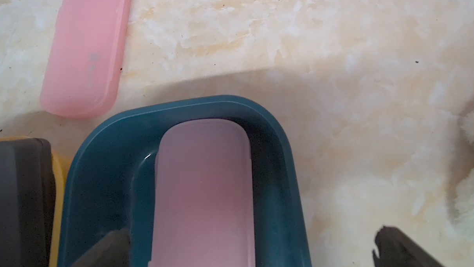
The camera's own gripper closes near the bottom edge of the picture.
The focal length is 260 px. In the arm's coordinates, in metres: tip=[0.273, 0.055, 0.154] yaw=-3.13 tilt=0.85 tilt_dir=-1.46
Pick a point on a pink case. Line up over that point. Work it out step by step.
Pink case: at (81, 78)
Where the gripper would land: (272, 233)
Error right in the image: about -0.199 m
Error up in the image: about 0.137 m
Image right, in the arm's axes = (cos(yaw), sin(yaw)) = (cos(-3.13), sin(-3.13)) = (-1.000, -0.012)
Image up, in the arm's axes = (-sin(yaw), cos(yaw)) = (0.012, -1.000)
Move = error right * image right + error up * image up = -0.199 * (-1.000, -0.012) + 0.137 * (0.012, -1.000) = (0.201, -0.135) m
New position = tip + move = (0.273, 0.055) + (0.201, -0.135) = (0.474, -0.080) m
Distance to move = sqrt(0.201^2 + (-0.135)^2) = 0.242 m
Lined up before the move (within 0.02 m)? 0.242 >= 0.02, so no
